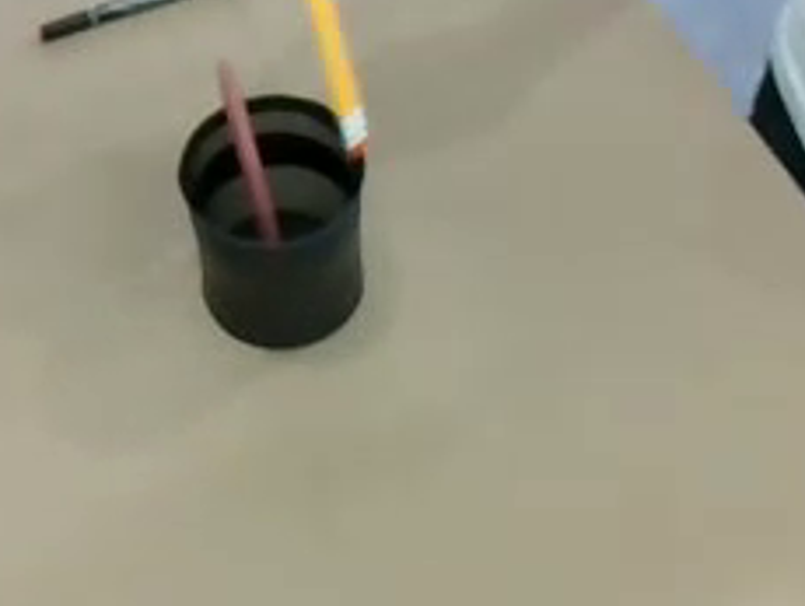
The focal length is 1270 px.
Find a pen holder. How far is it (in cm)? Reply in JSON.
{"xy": [288, 292], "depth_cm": 58.0}
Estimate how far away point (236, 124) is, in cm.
55.5
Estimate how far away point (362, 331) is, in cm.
62.8
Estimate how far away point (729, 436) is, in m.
0.590
